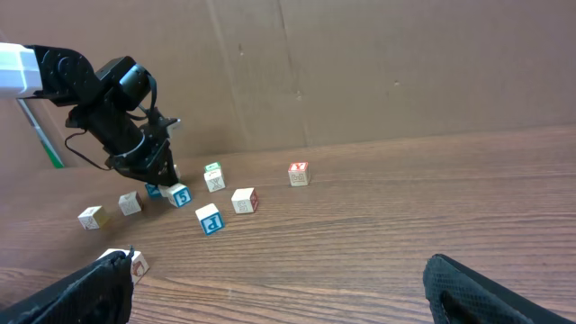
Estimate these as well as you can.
Q1. Tell me whether the stray cube at (299, 172) is left or right of the end effector.
A1. Right

Q2. The stray cube at (299, 172) — how far ahead of the fingertips along the approach axis in m?
A2. 0.369 m

